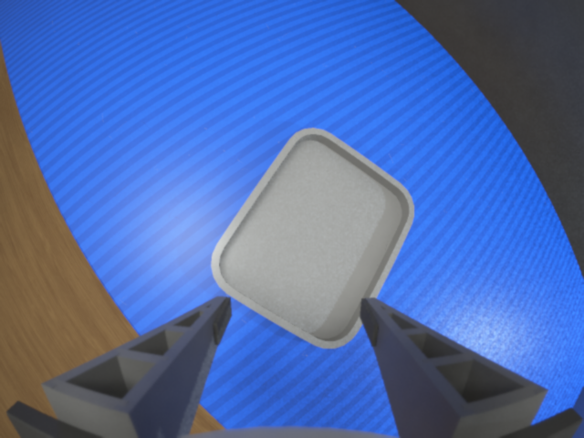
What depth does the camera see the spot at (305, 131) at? It's roughly 258 mm from the lens.
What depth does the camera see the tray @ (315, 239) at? Estimated at 255 mm.
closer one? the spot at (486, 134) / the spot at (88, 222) The spot at (88, 222) is closer.
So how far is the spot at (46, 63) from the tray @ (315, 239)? Estimated: 363 mm.
